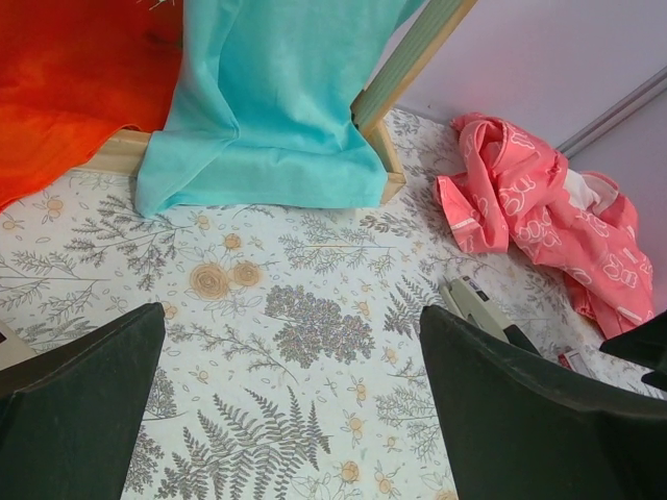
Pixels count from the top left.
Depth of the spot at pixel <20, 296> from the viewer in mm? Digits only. 336
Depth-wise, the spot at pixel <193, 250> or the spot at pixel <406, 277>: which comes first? spot at pixel <193, 250>
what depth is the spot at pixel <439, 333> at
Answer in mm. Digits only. 131
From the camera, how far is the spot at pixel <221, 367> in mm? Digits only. 393
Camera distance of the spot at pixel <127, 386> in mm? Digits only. 113
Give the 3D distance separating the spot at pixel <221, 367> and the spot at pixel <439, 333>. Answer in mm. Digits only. 304
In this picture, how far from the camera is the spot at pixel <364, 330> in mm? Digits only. 496
